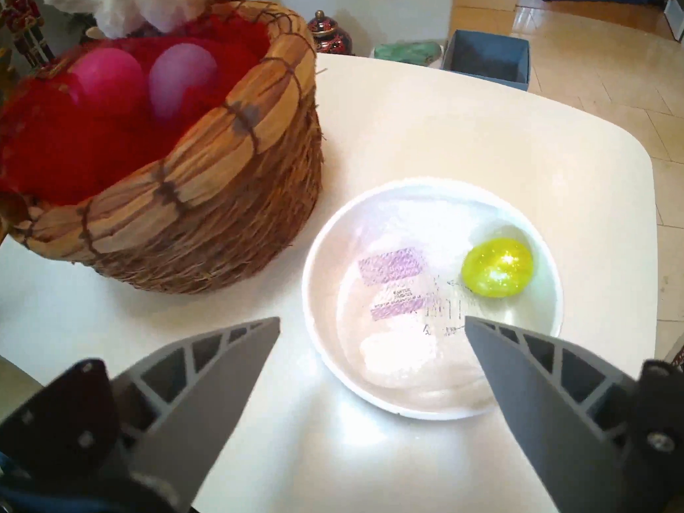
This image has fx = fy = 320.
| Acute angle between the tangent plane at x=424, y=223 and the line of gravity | 27 degrees |
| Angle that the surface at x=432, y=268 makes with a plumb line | 86 degrees |
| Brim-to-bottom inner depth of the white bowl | 42 mm |
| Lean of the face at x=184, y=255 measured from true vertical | 12 degrees |
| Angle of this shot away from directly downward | 30 degrees |
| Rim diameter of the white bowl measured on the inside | 129 mm |
